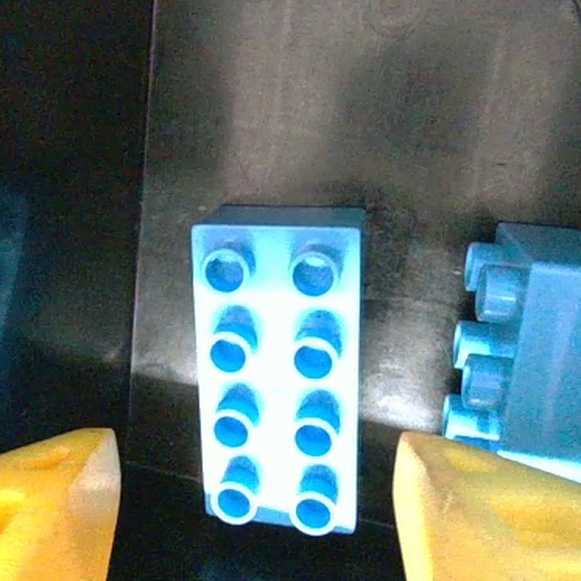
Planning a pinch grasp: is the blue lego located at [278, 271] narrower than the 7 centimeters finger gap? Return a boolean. true
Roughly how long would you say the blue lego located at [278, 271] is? 6.4 centimeters
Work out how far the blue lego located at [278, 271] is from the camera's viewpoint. 11.0 centimeters
